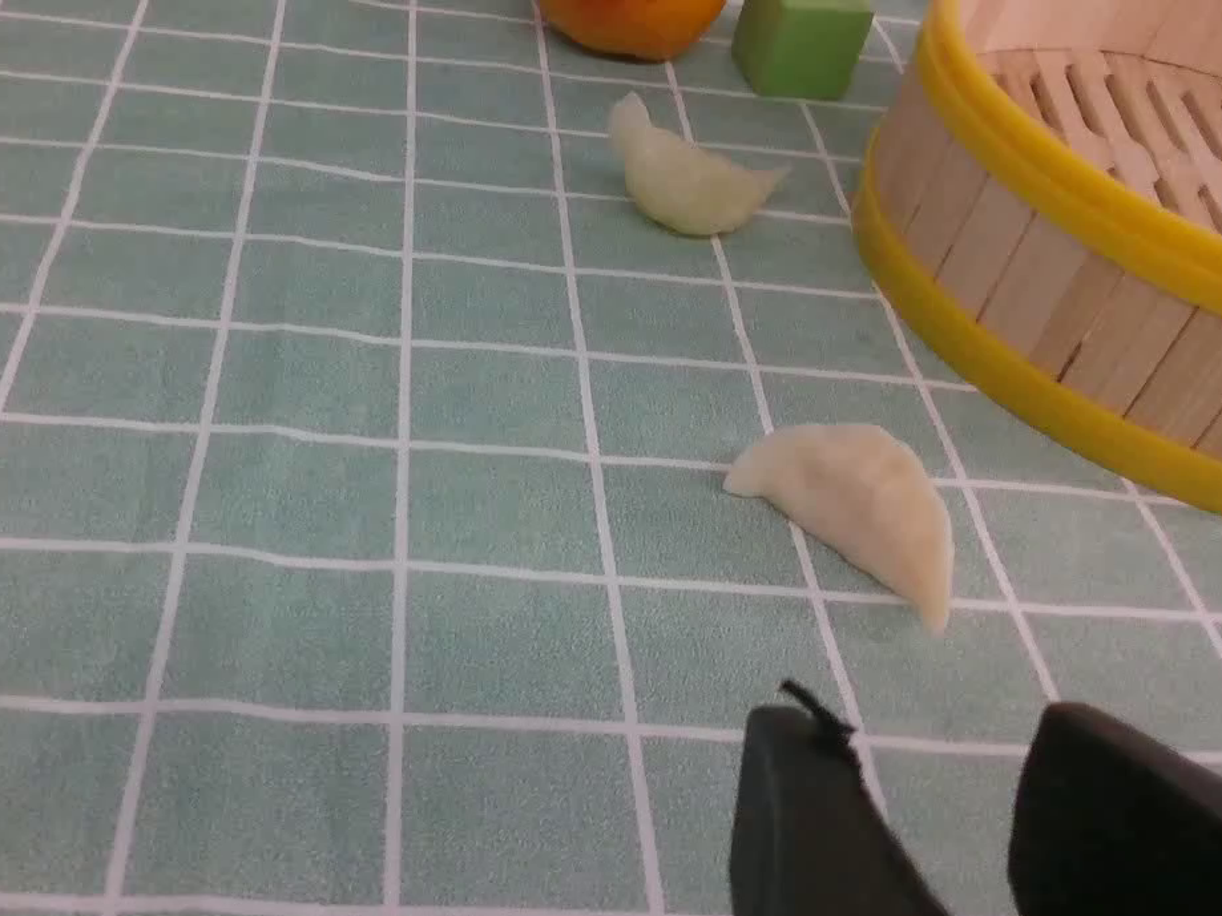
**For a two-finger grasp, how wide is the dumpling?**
2.9 cm

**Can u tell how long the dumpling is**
5.2 cm

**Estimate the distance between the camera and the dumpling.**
27.5 cm

